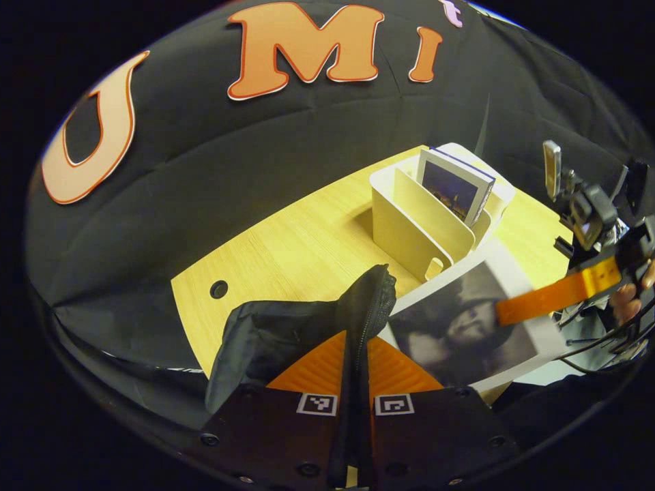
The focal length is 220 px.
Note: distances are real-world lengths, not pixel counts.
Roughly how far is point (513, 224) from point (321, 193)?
0.64 meters

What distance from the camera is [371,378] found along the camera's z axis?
82mm

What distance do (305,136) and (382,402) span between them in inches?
21.65

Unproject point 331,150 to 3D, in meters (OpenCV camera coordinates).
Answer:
(0.005, -0.298, 0.551)

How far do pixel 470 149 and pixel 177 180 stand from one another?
43.33 inches

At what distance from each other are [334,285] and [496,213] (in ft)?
1.46

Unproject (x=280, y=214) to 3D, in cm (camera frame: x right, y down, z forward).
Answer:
(-14.2, -10.5, 63.5)

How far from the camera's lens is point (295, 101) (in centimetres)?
36.3

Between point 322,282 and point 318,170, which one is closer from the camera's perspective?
point 322,282

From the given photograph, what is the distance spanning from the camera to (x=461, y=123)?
0.62 meters

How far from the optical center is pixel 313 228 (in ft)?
1.91

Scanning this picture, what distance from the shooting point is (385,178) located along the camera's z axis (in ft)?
1.38

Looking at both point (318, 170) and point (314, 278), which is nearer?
point (314, 278)

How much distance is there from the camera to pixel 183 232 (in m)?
0.46

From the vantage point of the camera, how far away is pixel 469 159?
1.516ft

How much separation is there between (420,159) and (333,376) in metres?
0.46

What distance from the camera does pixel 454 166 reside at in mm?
331

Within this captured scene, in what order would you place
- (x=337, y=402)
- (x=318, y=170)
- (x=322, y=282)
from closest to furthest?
(x=337, y=402)
(x=322, y=282)
(x=318, y=170)

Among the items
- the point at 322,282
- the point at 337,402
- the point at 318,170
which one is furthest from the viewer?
the point at 318,170

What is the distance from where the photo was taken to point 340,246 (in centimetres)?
52.9

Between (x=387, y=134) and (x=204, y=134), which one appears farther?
(x=387, y=134)

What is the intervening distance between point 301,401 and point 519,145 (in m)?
1.44

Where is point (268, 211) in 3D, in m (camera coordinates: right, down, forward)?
(-0.171, -0.112, 0.607)
